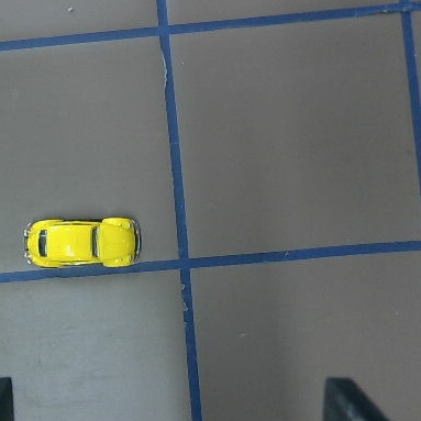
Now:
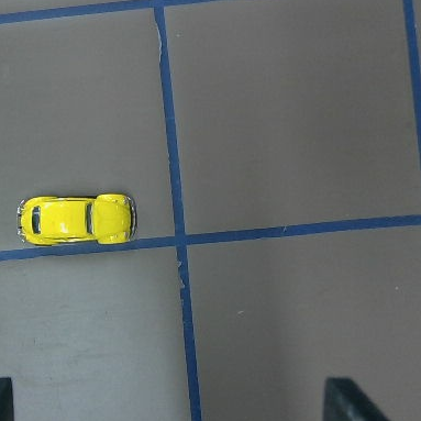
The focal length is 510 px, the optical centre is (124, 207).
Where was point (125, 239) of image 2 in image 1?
[130, 262]
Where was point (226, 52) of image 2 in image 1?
[230, 79]
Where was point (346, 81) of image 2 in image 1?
[347, 109]
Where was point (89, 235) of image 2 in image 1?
[94, 258]
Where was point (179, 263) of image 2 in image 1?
[183, 286]
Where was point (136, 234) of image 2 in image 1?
[141, 257]
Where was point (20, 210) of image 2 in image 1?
[27, 233]
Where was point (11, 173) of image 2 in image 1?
[18, 195]
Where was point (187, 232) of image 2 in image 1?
[190, 256]
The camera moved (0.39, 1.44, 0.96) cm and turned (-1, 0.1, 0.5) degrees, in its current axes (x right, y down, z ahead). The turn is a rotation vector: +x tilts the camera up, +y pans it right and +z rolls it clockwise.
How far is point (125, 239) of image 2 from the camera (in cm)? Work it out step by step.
In image 1: (130, 262)
Lens distortion: small
Corrected for the turn = (130, 262) rotated by (1, -0.1, -0.5) degrees = (130, 253)
Shift in y = 253 − 239 = 14 px
Pixels from centre = 253 − 207 = 46 px
Depth = (focal length × move down − pixels from centre × move ahead) ÷ shift = (510 × 1.44 − 46 × 0.96) ÷ 14 = (734.4 − 44.16) ÷ 14 = 690.24 ÷ 14 = 49.3 cm
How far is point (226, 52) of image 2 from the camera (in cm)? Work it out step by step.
In image 1: (230, 79)
Lens distortion: small
Corrected for the turn = (230, 79) rotated by (1, -0.1, -0.5) degrees = (228, 69)
Shift in y = 69 − 52 = 17 px
Pixels from centre = 69 − 207 = -138 px
Depth = (focal length × move down − pixels from centre × move ahead) ÷ shift = (510 × 1.44 − (-138) × 0.96) ÷ 17 = (734.4 − (-132.48)) ÷ 17 = 866.88 ÷ 17 = 51.0 cm
